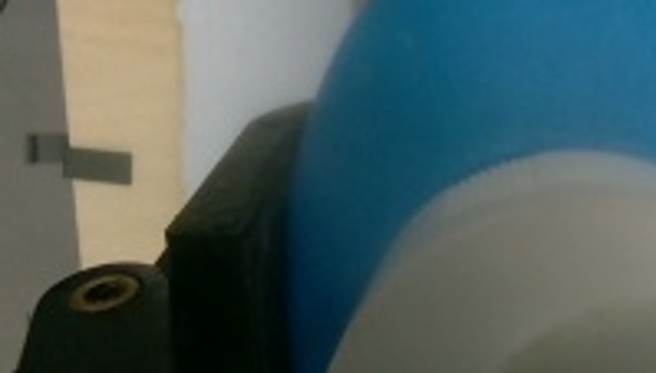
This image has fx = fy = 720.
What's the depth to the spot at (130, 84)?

48.3 cm.

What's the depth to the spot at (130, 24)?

47.2 cm.

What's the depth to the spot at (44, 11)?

125.0 cm.

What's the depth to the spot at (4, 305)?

144.3 cm.

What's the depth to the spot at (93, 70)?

48.9 cm.

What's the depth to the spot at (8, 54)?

128.7 cm.

